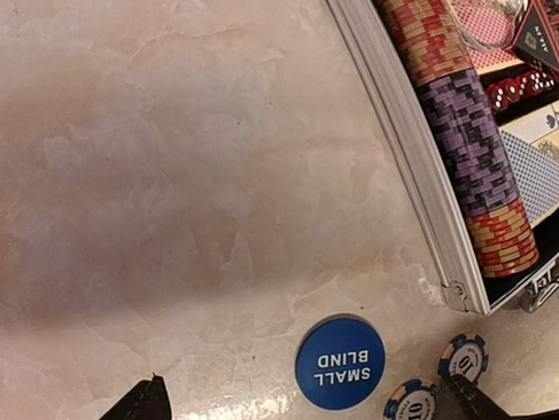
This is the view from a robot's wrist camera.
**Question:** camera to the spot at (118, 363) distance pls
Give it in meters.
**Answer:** 0.163 meters

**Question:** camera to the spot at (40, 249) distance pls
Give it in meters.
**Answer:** 0.156 meters

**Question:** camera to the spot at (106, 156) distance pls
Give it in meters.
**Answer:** 0.168 meters

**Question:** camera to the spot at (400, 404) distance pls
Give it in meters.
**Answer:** 0.200 meters

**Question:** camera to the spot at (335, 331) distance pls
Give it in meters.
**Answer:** 0.192 meters

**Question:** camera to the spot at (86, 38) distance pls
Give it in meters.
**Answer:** 0.167 meters

